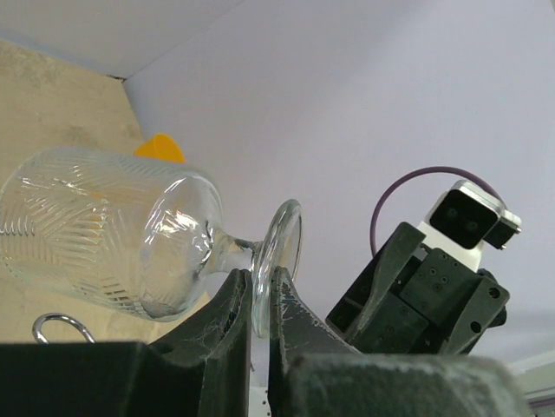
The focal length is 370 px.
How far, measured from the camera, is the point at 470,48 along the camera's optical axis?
746 millimetres

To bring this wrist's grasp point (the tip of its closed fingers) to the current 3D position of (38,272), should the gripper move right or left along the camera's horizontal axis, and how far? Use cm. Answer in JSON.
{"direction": "left", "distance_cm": 8.9}

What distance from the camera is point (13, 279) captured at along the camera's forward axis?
525mm

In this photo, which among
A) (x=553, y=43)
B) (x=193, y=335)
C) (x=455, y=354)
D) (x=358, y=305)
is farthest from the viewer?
(x=553, y=43)

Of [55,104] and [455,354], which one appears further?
[55,104]

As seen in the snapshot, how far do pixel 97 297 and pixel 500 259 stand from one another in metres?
0.83

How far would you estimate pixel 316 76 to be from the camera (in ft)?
2.76

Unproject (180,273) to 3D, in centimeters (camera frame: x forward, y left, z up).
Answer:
(14.4, 3.7, -2.5)

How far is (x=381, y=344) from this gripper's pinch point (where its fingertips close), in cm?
16.3

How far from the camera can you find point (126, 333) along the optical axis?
0.66m

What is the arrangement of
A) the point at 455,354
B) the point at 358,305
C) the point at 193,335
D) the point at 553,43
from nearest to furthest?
1. the point at 455,354
2. the point at 193,335
3. the point at 358,305
4. the point at 553,43

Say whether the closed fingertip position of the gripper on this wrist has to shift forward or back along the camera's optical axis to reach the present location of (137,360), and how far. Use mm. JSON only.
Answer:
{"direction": "back", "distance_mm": 116}

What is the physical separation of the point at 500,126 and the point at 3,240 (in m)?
0.83

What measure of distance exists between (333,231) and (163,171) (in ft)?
2.38

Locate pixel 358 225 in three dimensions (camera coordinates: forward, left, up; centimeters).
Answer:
(82.7, -18.1, -3.8)

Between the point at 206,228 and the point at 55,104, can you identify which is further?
the point at 55,104

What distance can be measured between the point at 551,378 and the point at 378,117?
0.64 meters

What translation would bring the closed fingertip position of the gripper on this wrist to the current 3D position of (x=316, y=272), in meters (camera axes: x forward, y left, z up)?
(0.717, -0.095, -0.122)

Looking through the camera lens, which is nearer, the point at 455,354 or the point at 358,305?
the point at 455,354

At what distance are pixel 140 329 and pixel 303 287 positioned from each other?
368 millimetres

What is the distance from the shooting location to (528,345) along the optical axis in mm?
755

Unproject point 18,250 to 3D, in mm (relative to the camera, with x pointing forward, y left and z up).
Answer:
(145, 101, -16)

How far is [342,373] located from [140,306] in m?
0.12

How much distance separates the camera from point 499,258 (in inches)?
30.34

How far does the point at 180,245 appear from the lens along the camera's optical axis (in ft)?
0.46

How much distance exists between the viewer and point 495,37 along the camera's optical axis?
0.73 metres

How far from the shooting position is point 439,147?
77.2cm
